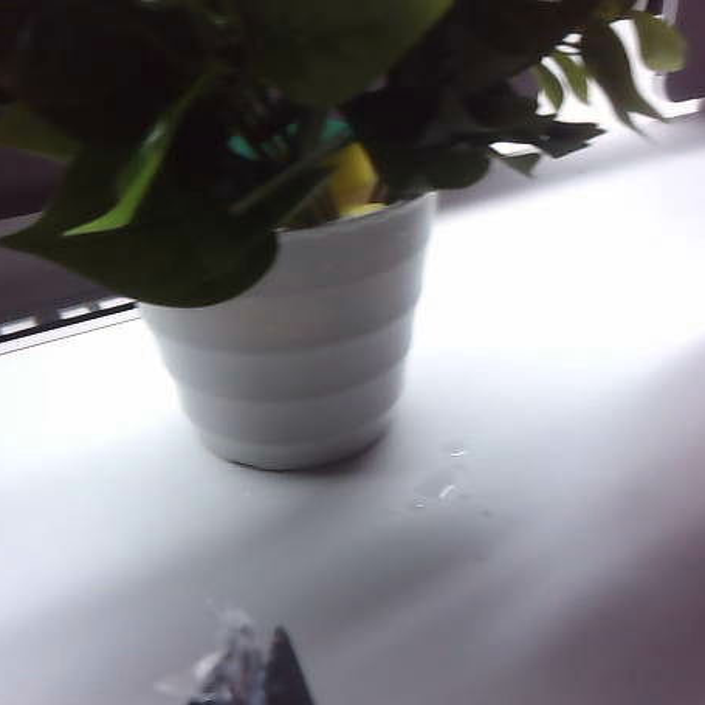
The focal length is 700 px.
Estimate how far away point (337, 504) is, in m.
0.321
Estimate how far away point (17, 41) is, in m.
0.181
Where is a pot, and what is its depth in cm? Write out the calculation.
Pixel: (288, 371)
Edge pixels: (181, 403), (417, 298)
Span in pixels = sqrt((417 - 181)**2 + (403 - 298)**2) = 258 px
Actual span ~ 12.2 cm
Distance = focal length * actual span / span in pixels = 700 * 12.2 / 258 = 33.1 cm
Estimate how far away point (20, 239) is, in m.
0.193
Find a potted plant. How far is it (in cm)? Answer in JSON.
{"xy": [254, 151], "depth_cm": 22.3}
